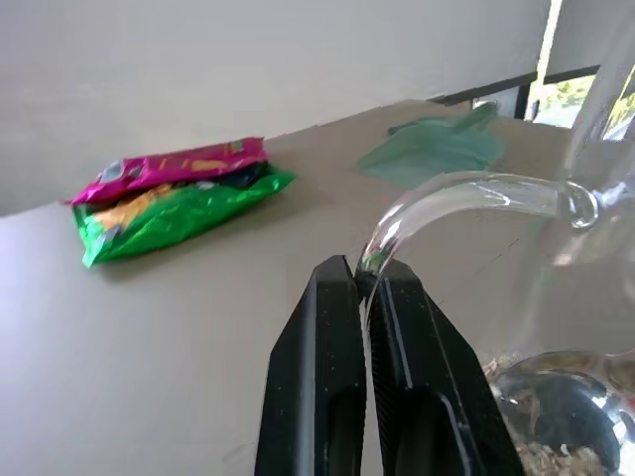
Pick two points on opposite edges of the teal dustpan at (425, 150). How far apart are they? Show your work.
Physical size ≈ 16.6 cm
Opposite edges: (359, 168), (490, 134)
Size in pixels = √((490 − 359)² + (168 − 134)²) = 135 px
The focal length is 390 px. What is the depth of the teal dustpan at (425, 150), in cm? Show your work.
Distance from the camera = focal length × physical size / size in pixels = 390 × 16.6 / 135 = 48.0 cm
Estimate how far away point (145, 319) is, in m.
0.263
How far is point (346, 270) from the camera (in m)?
0.081
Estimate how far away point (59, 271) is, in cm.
31.9
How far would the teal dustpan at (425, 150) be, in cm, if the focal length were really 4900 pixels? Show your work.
Distance from the camera = focal length × physical size / size in pixels = 4900 × 16.6 / 135 = 602.5 cm
